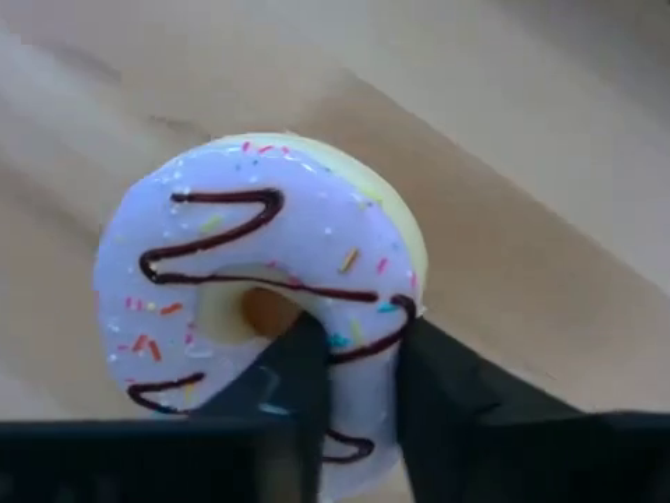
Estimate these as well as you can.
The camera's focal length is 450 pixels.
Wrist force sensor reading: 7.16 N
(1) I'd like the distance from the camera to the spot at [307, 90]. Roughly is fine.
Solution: 118 millimetres.
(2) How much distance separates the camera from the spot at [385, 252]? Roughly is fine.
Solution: 84 millimetres.
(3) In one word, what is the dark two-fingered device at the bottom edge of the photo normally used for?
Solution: Gripping
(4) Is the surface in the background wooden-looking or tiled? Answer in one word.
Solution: Wooden
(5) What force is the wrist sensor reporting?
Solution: 7.16 N
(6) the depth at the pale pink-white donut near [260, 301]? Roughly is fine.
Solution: 100 millimetres.
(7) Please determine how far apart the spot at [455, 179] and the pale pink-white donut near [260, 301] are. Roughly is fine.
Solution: 59 millimetres.
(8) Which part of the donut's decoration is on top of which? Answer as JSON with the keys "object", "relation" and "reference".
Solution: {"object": "dark brown zigzag drizzle", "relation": "on", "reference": "pale icing"}
